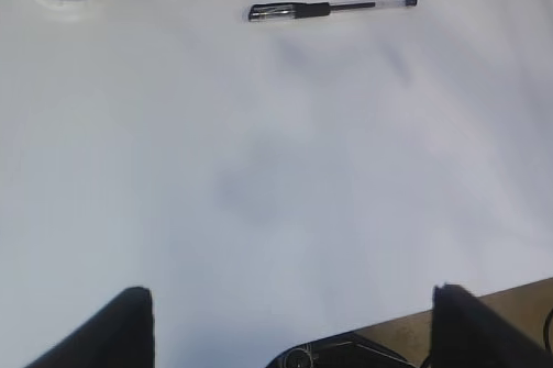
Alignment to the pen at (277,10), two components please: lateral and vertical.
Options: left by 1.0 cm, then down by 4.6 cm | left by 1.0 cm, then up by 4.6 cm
left by 1.0 cm, then up by 4.6 cm
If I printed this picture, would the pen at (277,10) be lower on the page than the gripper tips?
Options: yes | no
no
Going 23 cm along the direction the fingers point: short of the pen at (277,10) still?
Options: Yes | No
Yes
